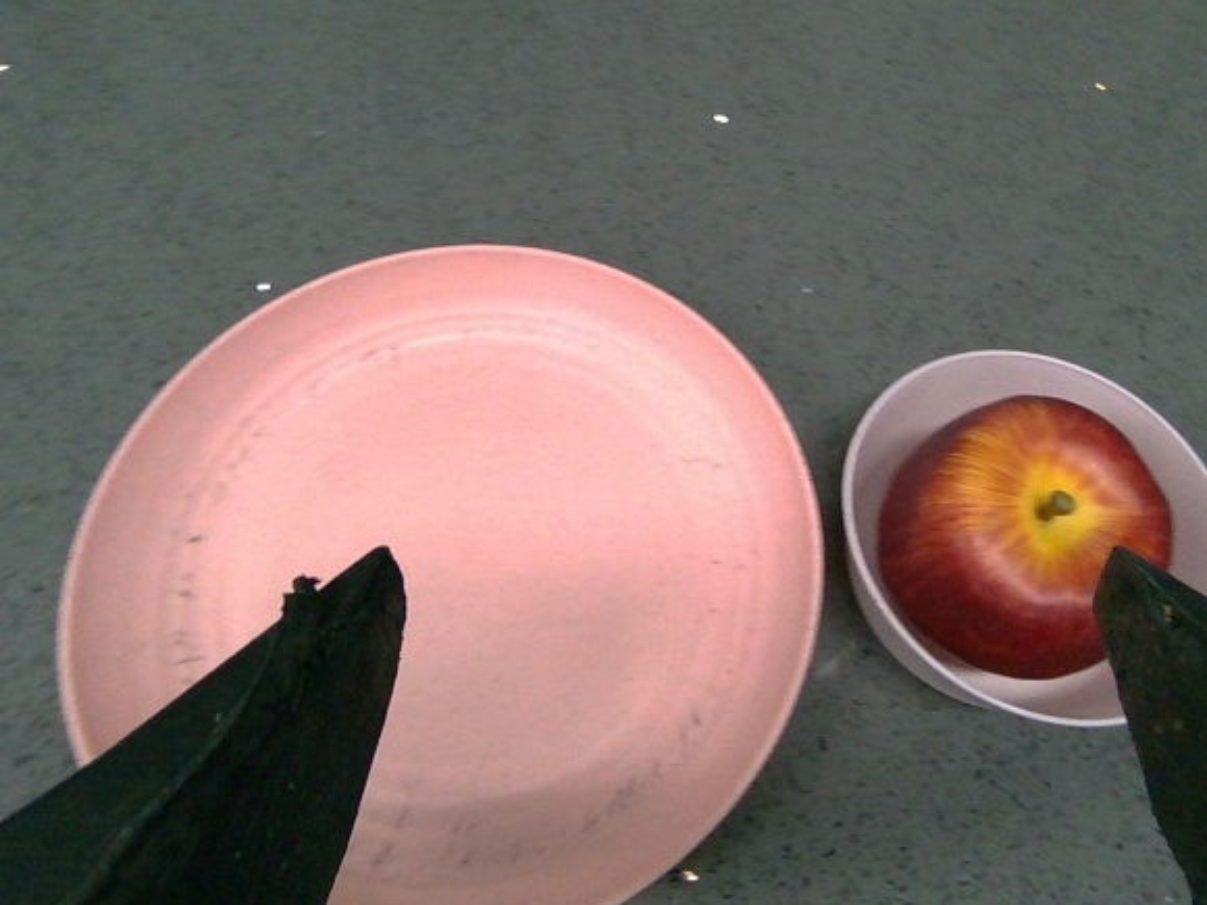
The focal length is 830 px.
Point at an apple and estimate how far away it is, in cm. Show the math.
Pixel: (1006, 516)
Edge pixels: (943, 645), (1102, 419)
Apparent size = √((1102 - 943)² + (645 - 419)²) = 276 px
Actual size ≈ 7.8 cm
Distance from the camera = focal length × actual size / apparent size = 830 × 7.8 / 276 = 23.5 cm
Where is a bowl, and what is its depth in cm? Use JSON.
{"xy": [968, 381], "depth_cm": 28.0}
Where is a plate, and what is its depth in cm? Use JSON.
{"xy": [579, 475], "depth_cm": 29.1}
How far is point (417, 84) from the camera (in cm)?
39.7
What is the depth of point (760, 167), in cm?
38.2
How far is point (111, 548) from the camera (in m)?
0.251
